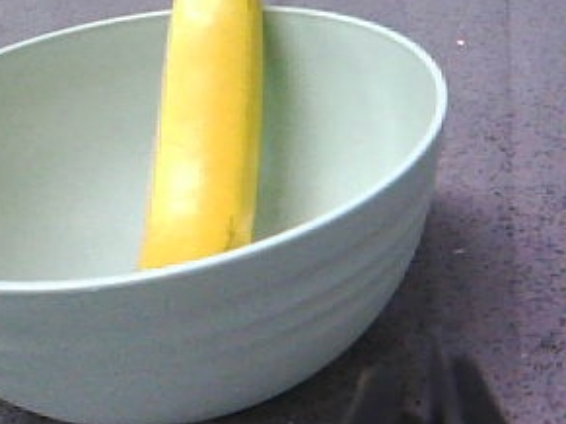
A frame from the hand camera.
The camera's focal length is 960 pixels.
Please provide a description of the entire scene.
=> A pale green bowl with faint ridges on its outer side occupies much of the view, and its left side extends beyond the frame. A yellow banana leans inside it, with its upper end cut off by the top edge of the image. The bowl rests on a dark, purplish-grey speckled surface, and a blurry dark shape is visible at the bottom edge.
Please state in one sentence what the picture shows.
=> The picture shows a yellow banana resting in a pale green bowl on a dark, speckled surface.
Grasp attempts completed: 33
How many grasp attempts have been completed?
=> A total of 33 grasp attempts have been completed.
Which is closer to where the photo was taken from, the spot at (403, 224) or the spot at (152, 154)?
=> the spot at (403, 224)
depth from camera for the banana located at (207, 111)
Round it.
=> around 14 inches
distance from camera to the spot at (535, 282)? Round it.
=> around 15 inches
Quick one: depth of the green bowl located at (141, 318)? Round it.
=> around 10 inches
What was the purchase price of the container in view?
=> The price cannot be determined from the photograph.
